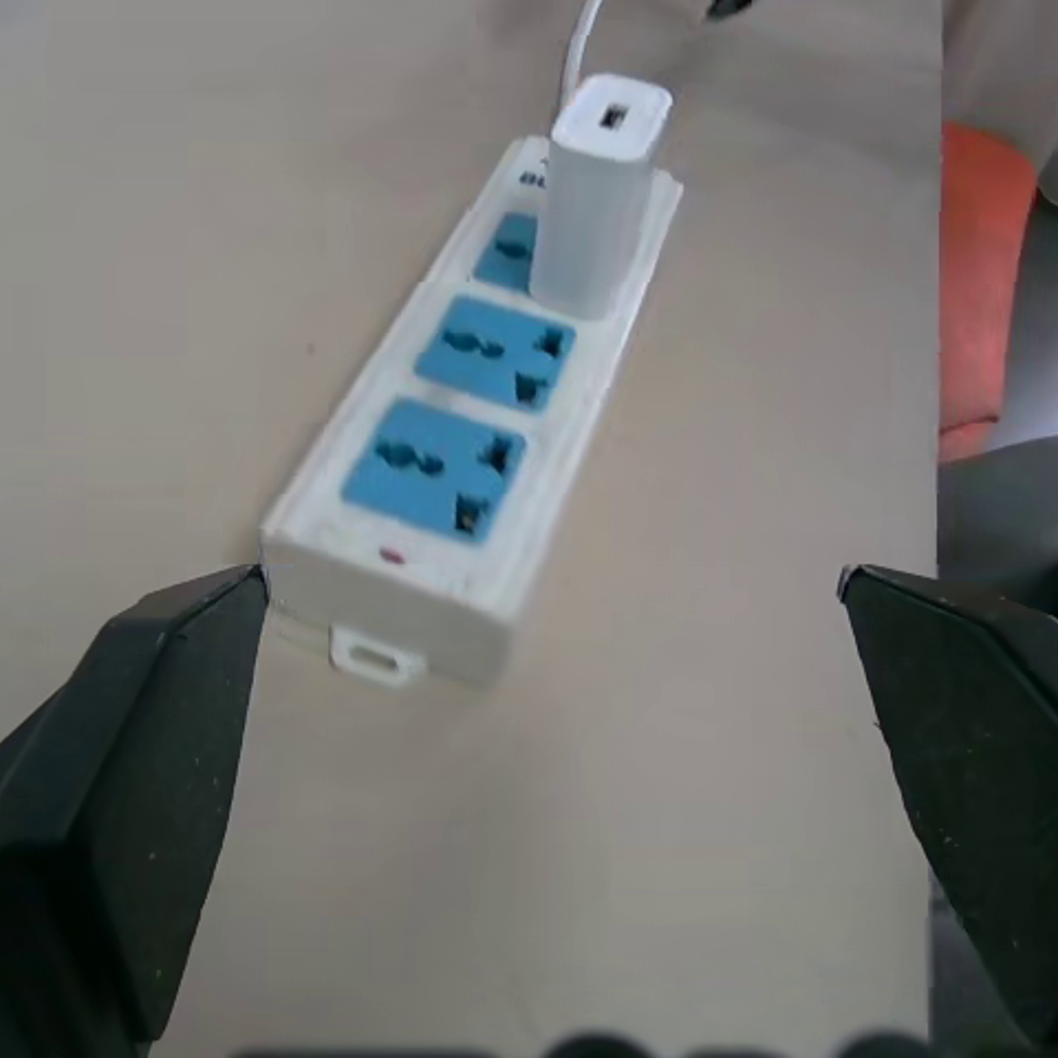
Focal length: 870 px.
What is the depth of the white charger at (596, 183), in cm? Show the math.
Physical size ≈ 5.7 cm
Opposite edges: (567, 312), (622, 76)
Apparent size = sqrt((622 - 567)^2 + (312 - 76)^2) = 242 px
Depth = focal length * physical size / apparent size = 870 * 5.7 / 242 = 20.5 cm
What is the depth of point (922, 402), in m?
0.270
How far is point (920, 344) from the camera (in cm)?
28.5
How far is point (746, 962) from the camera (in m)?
0.172
